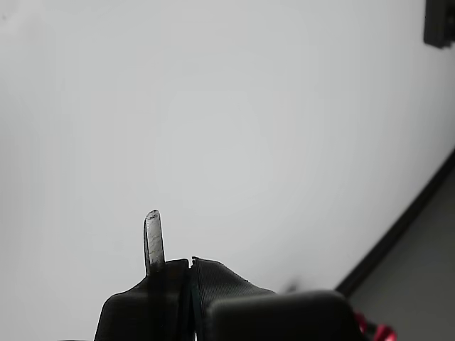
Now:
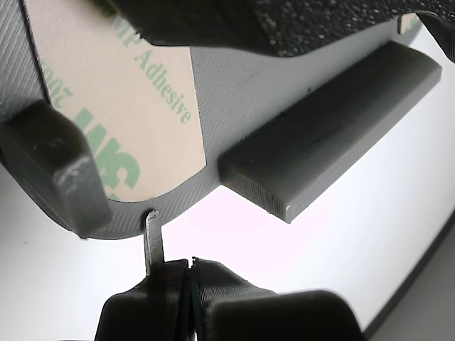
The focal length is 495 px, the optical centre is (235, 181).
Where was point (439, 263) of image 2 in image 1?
[408, 245]
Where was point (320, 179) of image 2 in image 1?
out of view
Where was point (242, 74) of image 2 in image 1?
out of view
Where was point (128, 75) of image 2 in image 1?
out of view
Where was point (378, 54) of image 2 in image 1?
out of view
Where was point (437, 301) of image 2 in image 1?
[407, 281]
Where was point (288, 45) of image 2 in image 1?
moved
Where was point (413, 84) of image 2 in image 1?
out of view
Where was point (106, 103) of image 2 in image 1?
out of view
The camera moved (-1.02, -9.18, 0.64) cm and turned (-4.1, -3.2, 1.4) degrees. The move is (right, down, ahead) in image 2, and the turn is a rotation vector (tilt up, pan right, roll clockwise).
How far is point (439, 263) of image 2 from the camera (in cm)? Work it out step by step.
In image 1: (408, 245)
Lens distortion: too large to triangulate
Depth by eye ≈ 71.9 cm
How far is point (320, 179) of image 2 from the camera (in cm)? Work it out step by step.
In image 1: out of view, so can't triangulate
Depth by eye ≈ 11.4 cm
